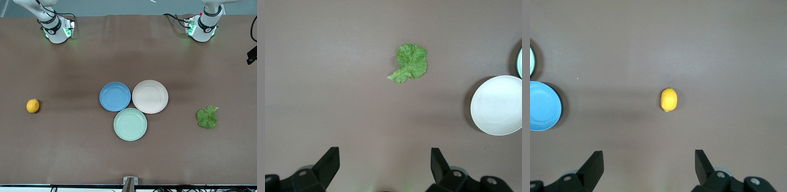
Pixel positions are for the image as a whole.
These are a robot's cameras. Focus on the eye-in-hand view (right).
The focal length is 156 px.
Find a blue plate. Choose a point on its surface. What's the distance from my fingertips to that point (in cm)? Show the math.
Where the fingertips would meet: at (649, 152), depth ≈ 16.4 cm
Blue plate: at (542, 106), depth ≈ 61.0 cm
Ahead = object depth − fingertip depth = 61.0 − 16.4 = 44.6 cm
Right of the fingertips ≈ -45.4 cm
Down from the fingertips ≈ -2.2 cm
Total distance = √(ahead² + right² + down²) = √(44.6² + (-45.4)² + (-2.2)²) = 63.7 cm
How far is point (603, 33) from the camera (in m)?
0.58
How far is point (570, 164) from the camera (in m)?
0.66
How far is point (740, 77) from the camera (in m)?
0.61
